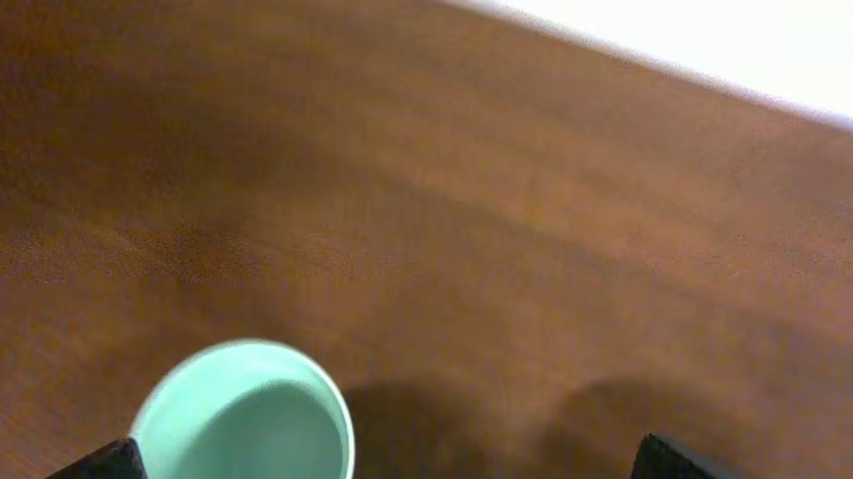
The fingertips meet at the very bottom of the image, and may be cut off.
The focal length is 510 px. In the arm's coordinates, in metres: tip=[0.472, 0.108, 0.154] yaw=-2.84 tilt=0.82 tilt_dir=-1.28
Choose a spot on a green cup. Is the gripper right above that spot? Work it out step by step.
Green cup: at (242, 426)
Going straight down, the gripper lands at: (392, 471)
Error right in the image ≈ -0.074 m
Error up in the image ≈ 0.020 m
Image right, in the arm's axes = (cos(yaw), sin(yaw)) = (cos(-2.84), sin(-2.84)) = (-0.955, -0.297)
Image up, in the arm's axes = (-sin(yaw), cos(yaw)) = (0.297, -0.955)
Move = error right × image right + error up × image up = -0.074 × (-0.955, -0.297) + 0.020 × (0.297, -0.955) = (0.077, 0.003) m
Goal = tip + move = (0.472, 0.108) + (0.077, 0.003) = (0.549, 0.111) m
Distance to move = √(0.077² + 0.003²) = 0.077 m
Lined up (within 0.02 m)? 0.077 ≥ 0.02, so no
